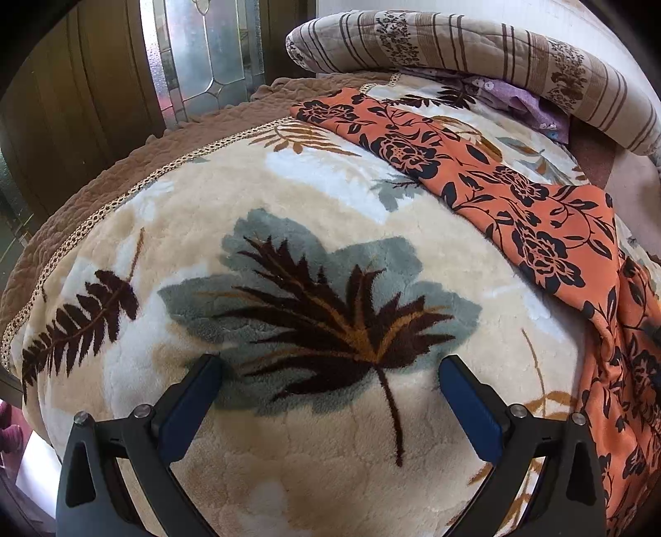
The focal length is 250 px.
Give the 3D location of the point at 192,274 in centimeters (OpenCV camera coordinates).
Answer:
(-7.7, -0.5, 12.7)

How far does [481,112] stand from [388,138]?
0.280 m

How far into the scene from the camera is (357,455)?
0.085m

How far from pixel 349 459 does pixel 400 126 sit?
12.45 inches

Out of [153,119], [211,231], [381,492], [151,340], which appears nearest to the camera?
[381,492]

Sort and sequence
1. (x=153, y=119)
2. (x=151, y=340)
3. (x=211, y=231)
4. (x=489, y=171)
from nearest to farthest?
1. (x=151, y=340)
2. (x=211, y=231)
3. (x=489, y=171)
4. (x=153, y=119)

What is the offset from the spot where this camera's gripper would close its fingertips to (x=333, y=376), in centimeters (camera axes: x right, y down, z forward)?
(0.2, 0.4, -2.9)

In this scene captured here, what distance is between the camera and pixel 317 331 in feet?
0.368

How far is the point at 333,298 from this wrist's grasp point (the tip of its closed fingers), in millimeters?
28

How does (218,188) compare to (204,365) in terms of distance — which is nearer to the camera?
(204,365)

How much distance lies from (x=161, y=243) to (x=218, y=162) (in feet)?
0.338

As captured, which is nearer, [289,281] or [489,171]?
[289,281]

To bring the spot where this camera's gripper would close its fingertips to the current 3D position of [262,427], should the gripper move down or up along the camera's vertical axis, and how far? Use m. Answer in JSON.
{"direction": "down", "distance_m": 0.025}

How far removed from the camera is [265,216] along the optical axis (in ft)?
0.513

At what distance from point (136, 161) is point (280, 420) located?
1.015ft

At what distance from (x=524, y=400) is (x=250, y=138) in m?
0.318

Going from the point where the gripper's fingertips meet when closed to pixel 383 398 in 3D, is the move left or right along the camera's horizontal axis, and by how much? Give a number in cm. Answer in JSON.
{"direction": "right", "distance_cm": 2.3}

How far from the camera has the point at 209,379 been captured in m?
0.089

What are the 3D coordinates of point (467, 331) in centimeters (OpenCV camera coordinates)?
(7.3, 2.6, 11.8)

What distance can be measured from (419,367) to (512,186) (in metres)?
0.212

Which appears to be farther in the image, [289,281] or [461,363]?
[289,281]

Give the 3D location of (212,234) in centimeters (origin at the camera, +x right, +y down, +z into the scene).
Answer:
(-7.4, -3.0, 14.5)

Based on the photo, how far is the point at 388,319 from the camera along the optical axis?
0.389 ft

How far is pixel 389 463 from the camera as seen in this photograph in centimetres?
8.3

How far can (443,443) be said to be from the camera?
0.087 meters

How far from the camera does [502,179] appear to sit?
0.194 m

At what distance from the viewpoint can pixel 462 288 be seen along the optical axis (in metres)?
0.133
